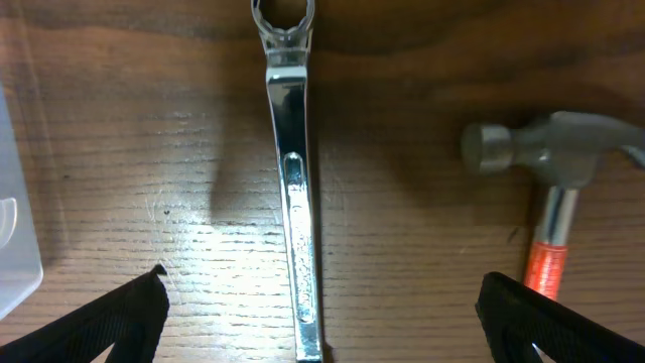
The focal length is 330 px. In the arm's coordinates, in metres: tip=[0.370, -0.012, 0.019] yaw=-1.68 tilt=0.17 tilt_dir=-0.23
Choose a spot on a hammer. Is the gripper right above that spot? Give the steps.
Hammer: at (558, 146)
Spot straight below the gripper: (318, 261)
Error right in the image ≈ 0.072 m
Error up in the image ≈ 0.043 m
Image right, in the arm's axes = (cos(yaw), sin(yaw)) = (cos(-1.68), sin(-1.68)) = (-0.109, -0.994)
Image up, in the arm's axes = (-sin(yaw), cos(yaw)) = (0.994, -0.109)
Move = error right × image right + error up × image up = 0.072 × (-0.109, -0.994) + 0.043 × (0.994, -0.109) = (0.035, -0.076) m
New position = tip + move = (0.370, -0.012) + (0.035, -0.076) = (0.405, -0.088) m
Distance to move = √(0.035² + (-0.076)²) = 0.084 m
Lined up (within 0.02 m)? 0.084 ≥ 0.02, so no
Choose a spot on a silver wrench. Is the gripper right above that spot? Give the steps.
Silver wrench: at (287, 43)
Spot straight below the gripper: (318, 261)
Error right in the image ≈ -0.009 m
Error up in the image ≈ 0.071 m
Image right, in the arm's axes = (cos(yaw), sin(yaw)) = (cos(-1.68), sin(-1.68)) = (-0.109, -0.994)
Image up, in the arm's axes = (-sin(yaw), cos(yaw)) = (0.994, -0.109)
Move = error right × image right + error up × image up = -0.009 × (-0.109, -0.994) + 0.071 × (0.994, -0.109) = (0.072, 0.001) m
New position = tip + move = (0.370, -0.012) + (0.072, 0.001) = (0.442, -0.011) m
Distance to move = √(0.072² + 0.001²) = 0.072 m
Lined up (within 0.02 m)? 0.072 ≥ 0.02, so no
